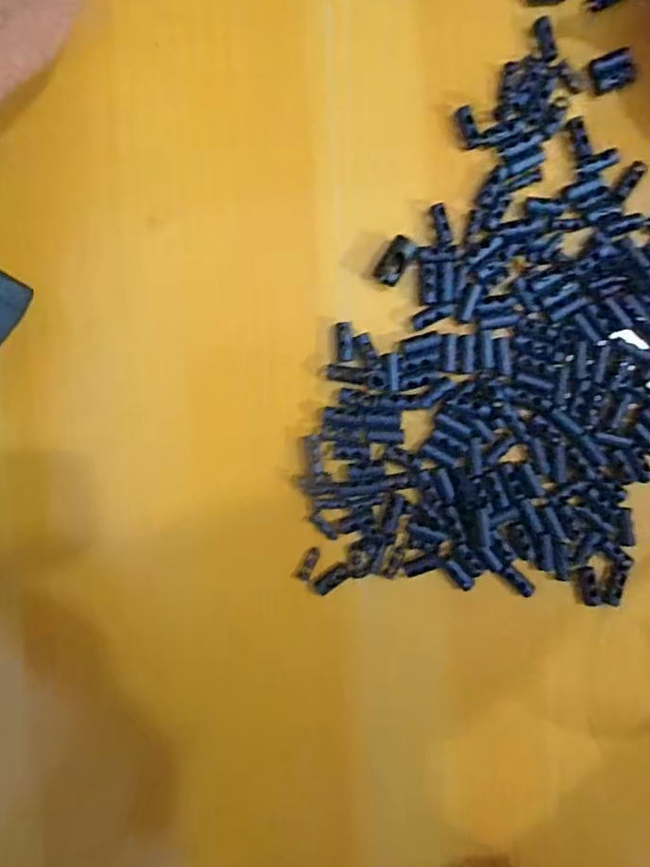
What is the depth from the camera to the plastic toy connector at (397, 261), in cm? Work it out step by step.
Edge pixels: (409, 238), (379, 284)
True size across the line of sight ≈ 2.5 cm
Size in the image = √((409 - 379)² + (284 - 238)²) = 55 px
Focal length ≈ 560 px
Depth = focal length · true size / size in the image = 560 · 2.5 / 55 = 25.5 cm
